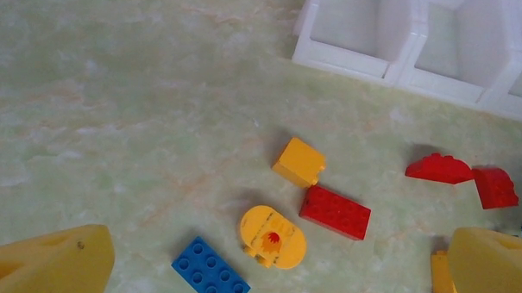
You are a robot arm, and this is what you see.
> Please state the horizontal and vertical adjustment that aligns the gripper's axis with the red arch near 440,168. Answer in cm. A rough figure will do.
Right 17 centimetres / down 15 centimetres.
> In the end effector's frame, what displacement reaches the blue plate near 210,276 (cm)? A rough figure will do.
Left 6 centimetres / down 19 centimetres / forward 11 centimetres.
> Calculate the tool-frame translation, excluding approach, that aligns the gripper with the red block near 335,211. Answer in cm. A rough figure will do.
Right 5 centimetres / down 17 centimetres.
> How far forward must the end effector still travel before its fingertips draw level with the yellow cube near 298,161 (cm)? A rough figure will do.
Approximately 20 centimetres.
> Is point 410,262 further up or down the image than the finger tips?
Down.
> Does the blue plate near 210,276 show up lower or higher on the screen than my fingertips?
Lower.
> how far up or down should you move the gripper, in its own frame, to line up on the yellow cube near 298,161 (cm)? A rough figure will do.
Down 13 centimetres.
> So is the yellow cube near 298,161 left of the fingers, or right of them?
Right.
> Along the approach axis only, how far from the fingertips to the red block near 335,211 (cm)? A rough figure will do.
Approximately 17 centimetres.
